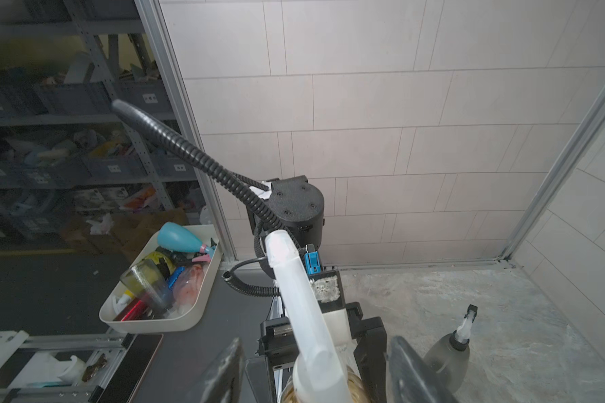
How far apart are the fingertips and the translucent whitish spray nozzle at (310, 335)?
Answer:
approx. 5 millimetres
